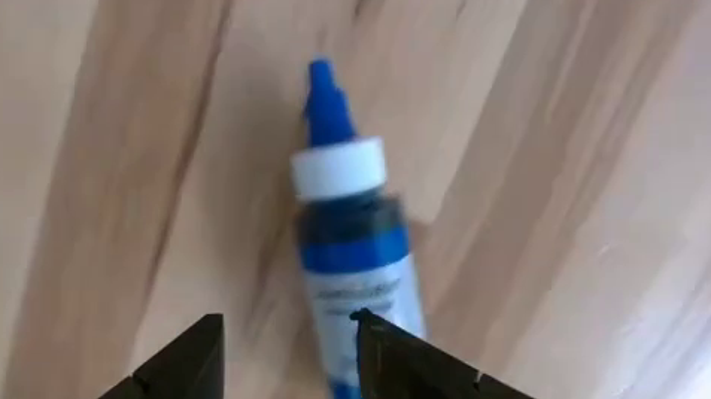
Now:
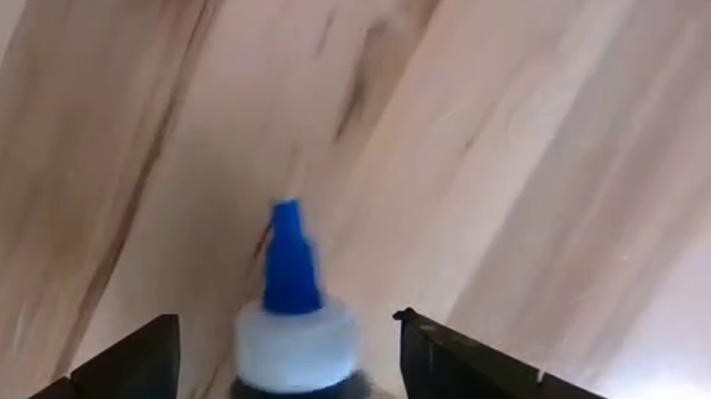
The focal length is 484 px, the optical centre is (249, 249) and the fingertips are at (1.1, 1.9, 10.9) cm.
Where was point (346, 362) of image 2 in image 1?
[380, 170]
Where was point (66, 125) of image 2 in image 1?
[148, 45]
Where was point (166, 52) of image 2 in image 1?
out of view
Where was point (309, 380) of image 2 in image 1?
[351, 185]
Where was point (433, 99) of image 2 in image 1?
out of view
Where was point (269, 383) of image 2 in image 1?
[321, 193]
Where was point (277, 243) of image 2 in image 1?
[315, 92]
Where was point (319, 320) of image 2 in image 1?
[355, 144]
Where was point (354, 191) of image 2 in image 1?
[372, 56]
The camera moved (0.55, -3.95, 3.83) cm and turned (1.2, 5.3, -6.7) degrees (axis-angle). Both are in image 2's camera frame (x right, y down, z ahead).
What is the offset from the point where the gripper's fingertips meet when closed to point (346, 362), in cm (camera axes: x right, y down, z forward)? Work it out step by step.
In image 1: (380, 170)
Lens distortion: small
Corrected for the turn = (380, 170) rotated by (-1.2, -5.3, 6.7) degrees = (340, 195)
Parallax in y = 195 - 362 = -167 px
Pixels from centre = 195 - 249 = -54 px
Depth = (focal length * move down - pixels from centre * move ahead) / parallax = (484 * (-3.95) - (-54) * 3.83) / (-167) = (-1911.8 - (-206.82)) / (-167) = -1704.98 / (-167) = 10.2 cm
Right of the camera = (x - centre x) * depth / focal length = (346 - 249) * 10.2 / 484 = 2.0 cm
Down from the camera = (y - centre y) * depth / focal length = (362 - 249) * 10.2 / 484 = 2.4 cm
Offset = (right, down, depth) - fingertips = (2.0, 2.4, 10.2) - (1.1, 1.9, 10.9) = (0.9, 0.5, -0.7) cm
If I closed now, would that point be between the fingertips? yes
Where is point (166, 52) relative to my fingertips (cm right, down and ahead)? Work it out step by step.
In image 1: out of view, so can't triangulate
Estimated depth ~ 11.3 cm
Right of the camera = (x - centre x) * depth / focal length = (166 - 249) * 11.3 / 484 = -1.9 cm
Down from the camera = (y - centre y) * depth / focal length = (52 - 249) * 11.3 / 484 = -4.6 cm
Offset = (right, down, depth) - fingertips = (-1.9, -4.6, 11.3) - (1.1, 1.9, 10.9) = (-3.0, -6.5, 0.4) cm
If I closed now, would that point be between the fingertips? no
